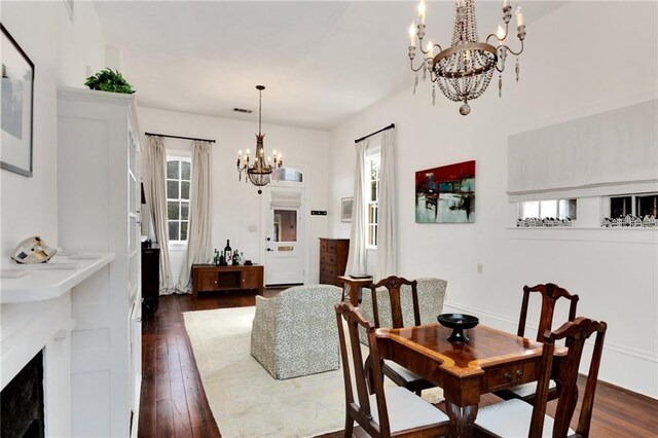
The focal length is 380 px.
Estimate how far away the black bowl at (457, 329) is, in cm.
215.6
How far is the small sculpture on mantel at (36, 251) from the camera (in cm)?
148.6
